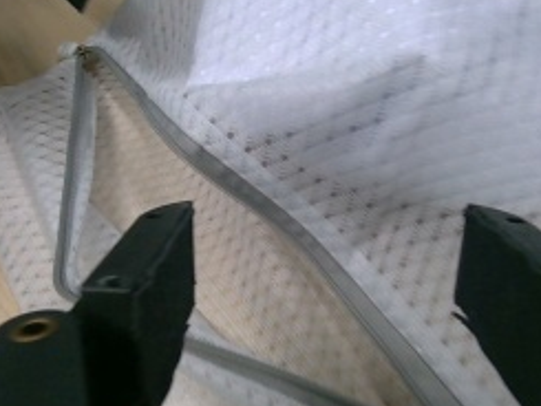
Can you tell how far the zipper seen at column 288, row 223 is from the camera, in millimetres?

Approximately 174 millimetres.

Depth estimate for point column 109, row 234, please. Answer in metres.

Around 0.189 metres.

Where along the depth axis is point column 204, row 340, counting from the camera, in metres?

Maybe 0.160 metres.

